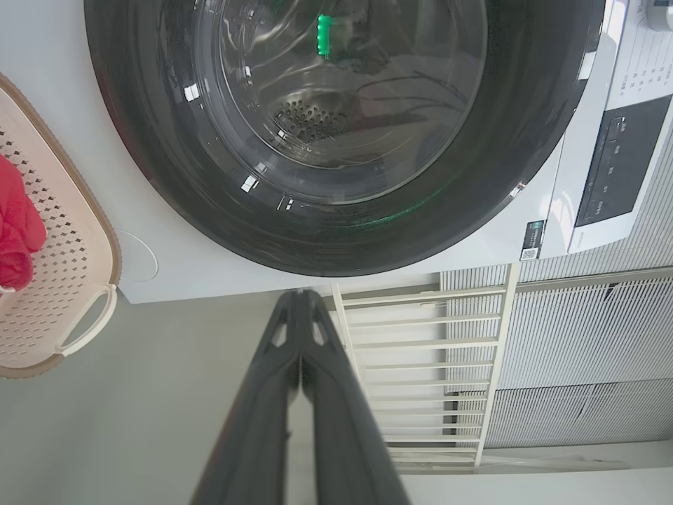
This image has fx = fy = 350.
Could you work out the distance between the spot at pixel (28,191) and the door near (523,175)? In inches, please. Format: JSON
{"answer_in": 21.2}
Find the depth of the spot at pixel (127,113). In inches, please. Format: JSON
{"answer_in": 12.9}
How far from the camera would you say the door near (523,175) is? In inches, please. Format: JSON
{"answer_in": 14.1}
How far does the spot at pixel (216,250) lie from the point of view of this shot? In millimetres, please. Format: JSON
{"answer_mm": 477}
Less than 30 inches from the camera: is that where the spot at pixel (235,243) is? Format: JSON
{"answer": true}
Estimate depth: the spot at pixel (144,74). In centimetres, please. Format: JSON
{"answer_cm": 31.3}
